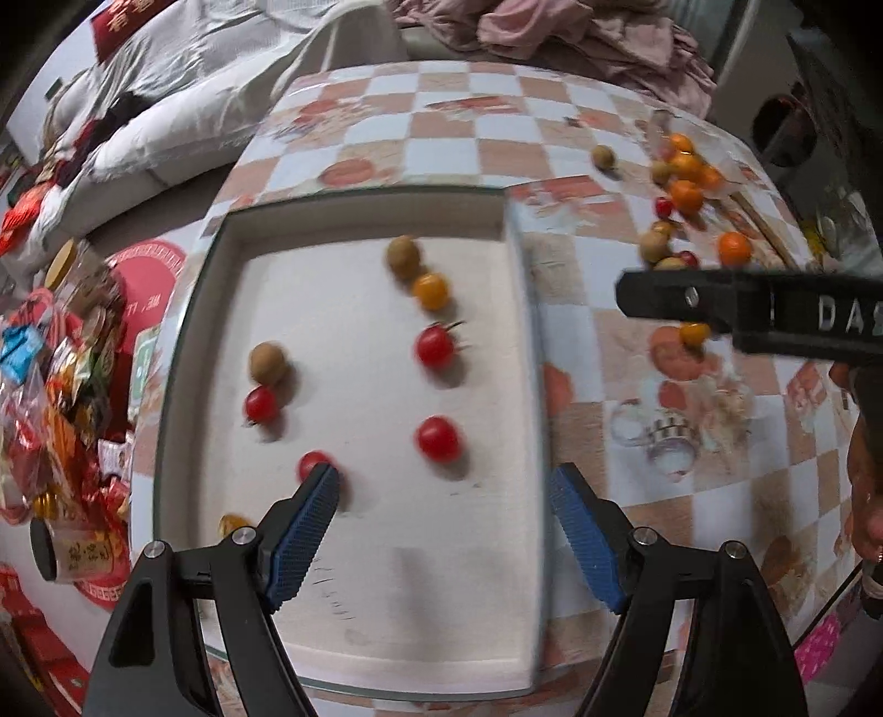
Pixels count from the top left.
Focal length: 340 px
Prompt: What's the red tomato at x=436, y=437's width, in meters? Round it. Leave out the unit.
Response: 0.02

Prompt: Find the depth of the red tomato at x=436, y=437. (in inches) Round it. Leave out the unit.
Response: 6

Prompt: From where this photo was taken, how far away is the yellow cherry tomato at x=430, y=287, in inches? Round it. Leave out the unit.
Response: 7

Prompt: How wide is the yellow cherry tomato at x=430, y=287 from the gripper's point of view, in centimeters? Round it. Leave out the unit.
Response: 2

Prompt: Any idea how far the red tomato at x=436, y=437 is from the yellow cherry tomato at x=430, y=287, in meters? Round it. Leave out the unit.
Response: 0.08

